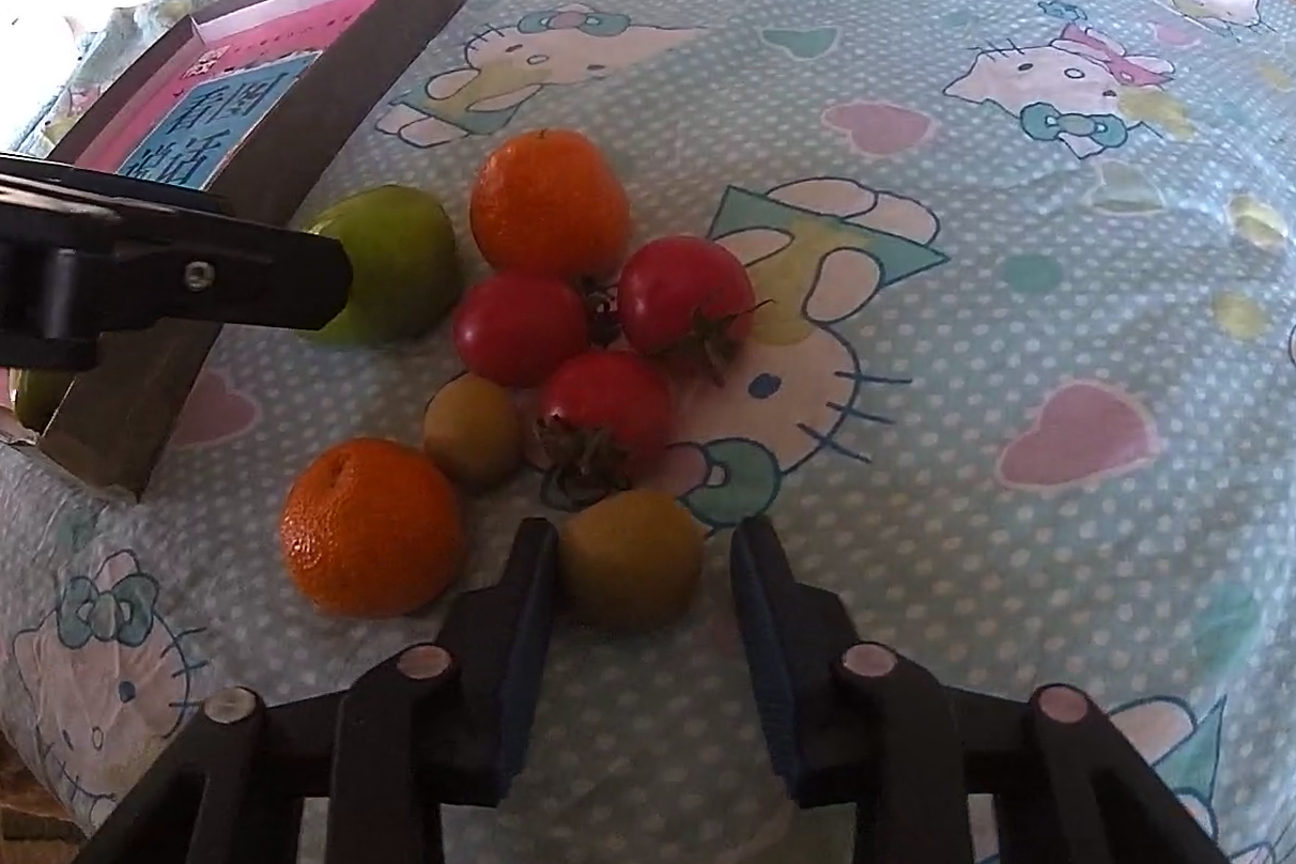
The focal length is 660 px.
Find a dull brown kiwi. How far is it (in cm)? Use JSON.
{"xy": [631, 556], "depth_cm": 10.8}
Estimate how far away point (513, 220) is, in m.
0.155
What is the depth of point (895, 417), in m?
0.134
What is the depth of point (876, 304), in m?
0.151
